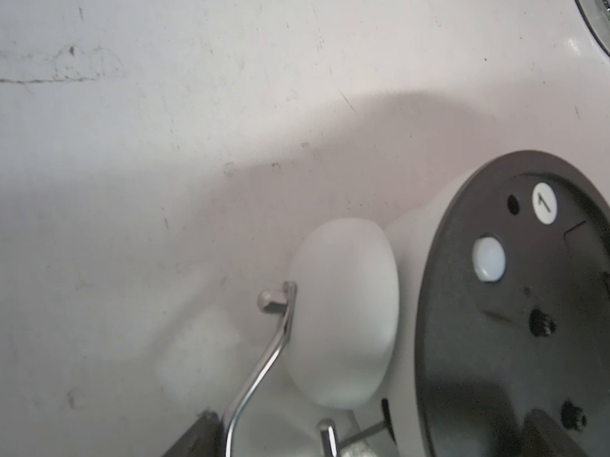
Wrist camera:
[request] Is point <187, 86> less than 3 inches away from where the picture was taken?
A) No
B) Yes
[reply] A
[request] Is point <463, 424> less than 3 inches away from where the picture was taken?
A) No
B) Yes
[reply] A
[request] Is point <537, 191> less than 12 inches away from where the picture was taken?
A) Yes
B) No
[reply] A
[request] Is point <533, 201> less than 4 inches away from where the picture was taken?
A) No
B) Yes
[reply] A
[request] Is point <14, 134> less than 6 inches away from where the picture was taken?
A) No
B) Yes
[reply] B
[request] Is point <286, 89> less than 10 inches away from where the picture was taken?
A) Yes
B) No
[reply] A
